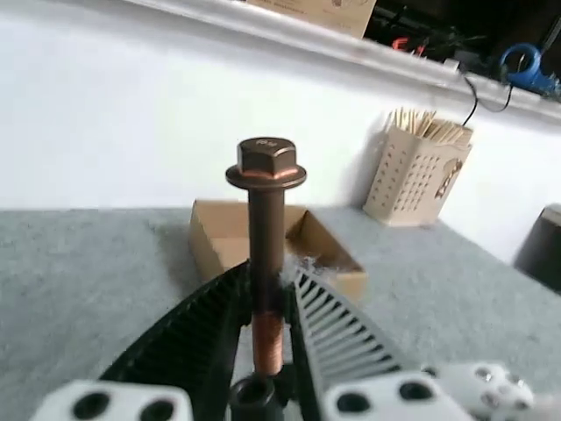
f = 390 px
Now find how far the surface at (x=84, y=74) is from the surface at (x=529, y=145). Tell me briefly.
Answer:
The real-world distance between the surface at (x=529, y=145) and the surface at (x=84, y=74) is approximately 35.1 in.
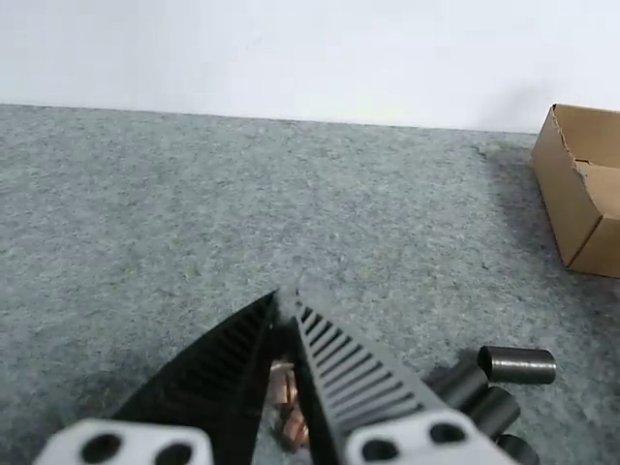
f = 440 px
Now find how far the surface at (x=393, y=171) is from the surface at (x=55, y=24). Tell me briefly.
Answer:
The real-world distance between the surface at (x=55, y=24) and the surface at (x=393, y=171) is approximately 13.3 in.
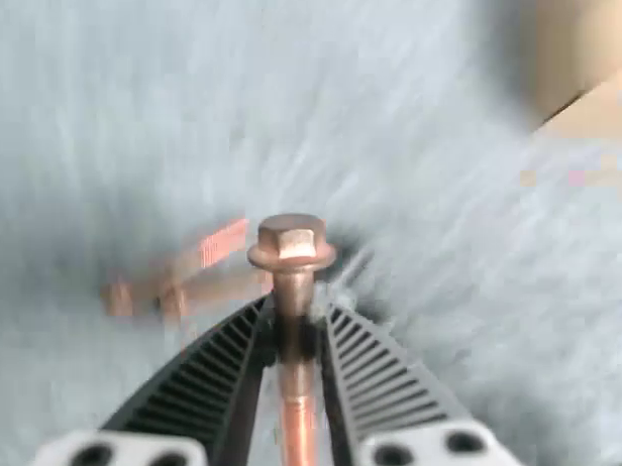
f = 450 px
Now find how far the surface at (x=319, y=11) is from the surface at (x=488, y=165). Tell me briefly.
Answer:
The real-world distance between the surface at (x=488, y=165) and the surface at (x=319, y=11) is approximately 4.8 in.
